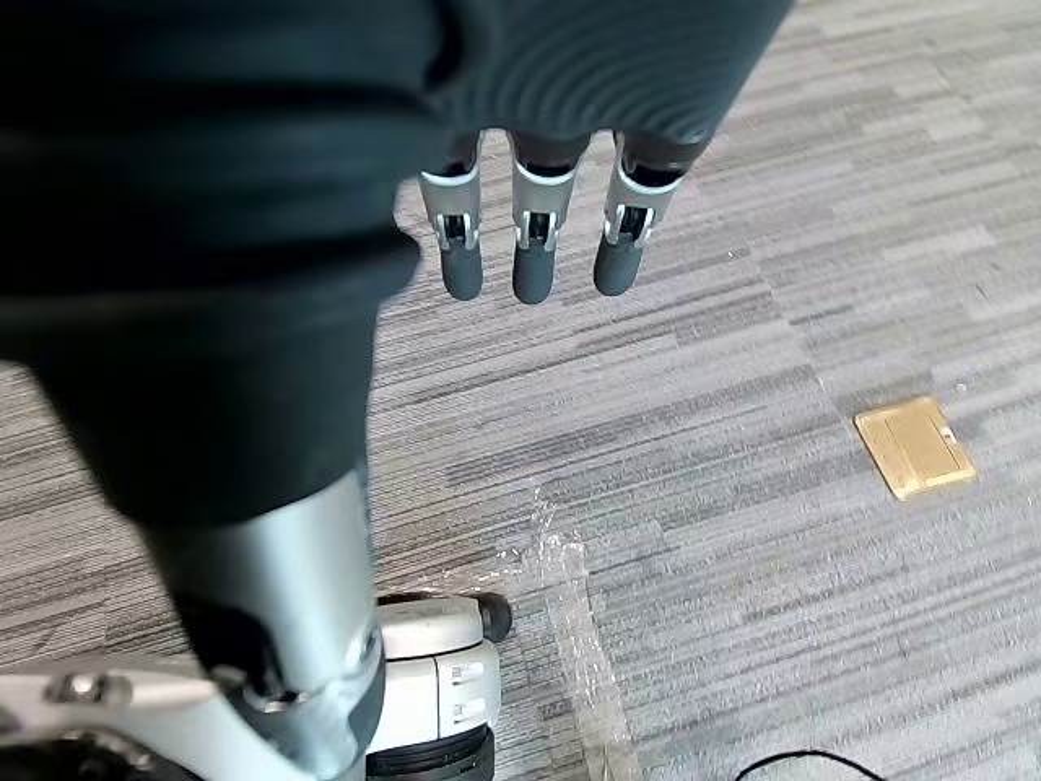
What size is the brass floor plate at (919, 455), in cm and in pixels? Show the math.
True size: about 12.4 cm
Opposite edges: (895, 406), (936, 489)
Size in the image = sqrt((936 - 895)^2 + (489 - 406)^2) = 93 px
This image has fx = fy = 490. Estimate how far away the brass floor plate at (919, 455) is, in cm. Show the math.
Depth = focal length * true size / size in the image = 490 * 12.4 / 93 = 65.3 cm
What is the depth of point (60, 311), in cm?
6.6
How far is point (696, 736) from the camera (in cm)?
59.7
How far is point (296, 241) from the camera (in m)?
0.071
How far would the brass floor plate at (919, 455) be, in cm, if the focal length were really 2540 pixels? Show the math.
Depth = focal length * true size / size in the image = 2540 * 12.4 / 93 = 338.7 cm
